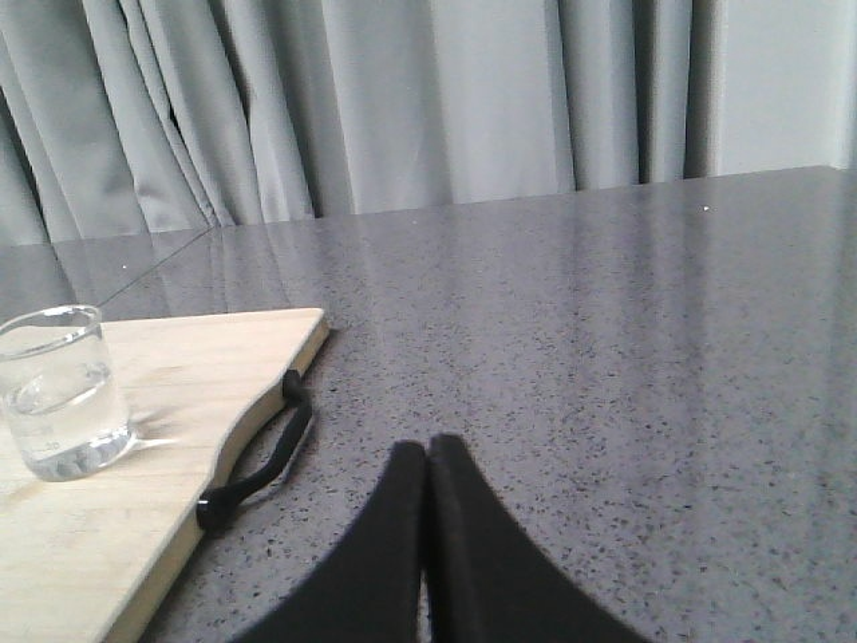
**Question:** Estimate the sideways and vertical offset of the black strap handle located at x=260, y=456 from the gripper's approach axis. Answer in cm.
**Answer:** 8 left / 10 down

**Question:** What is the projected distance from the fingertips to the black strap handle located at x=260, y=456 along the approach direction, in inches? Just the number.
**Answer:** 6

